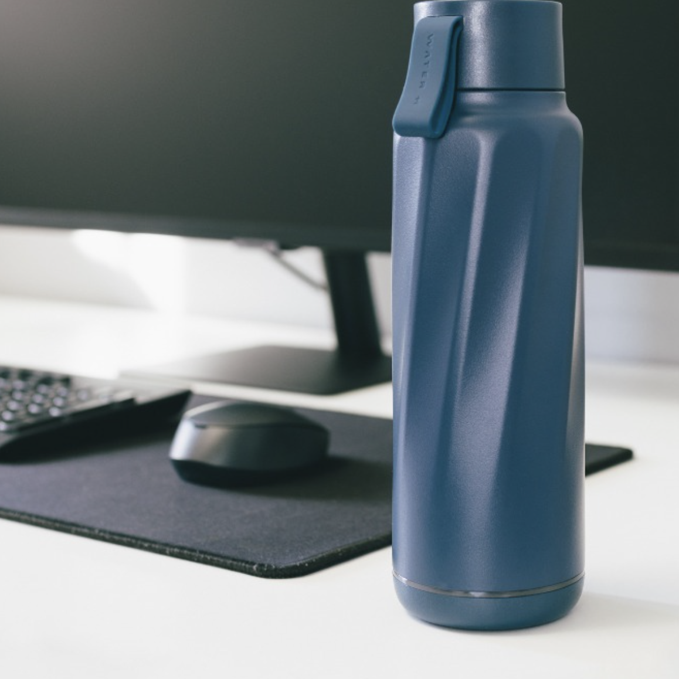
the blue water bottle at (486, 318) vs the monitor stand at (304, 360) closest	the blue water bottle
the bottle cap at (478, 53) observed depth	805 mm
the spot at (411, 167)-the spot at (230, 36) closer to camera	the spot at (411, 167)
camera range to the spot at (476, 344)	794 mm
the spot at (252, 108) distance to camera	1314 mm
the monitor stand at (304, 360) to the blue water bottle at (486, 318) dist	560 mm
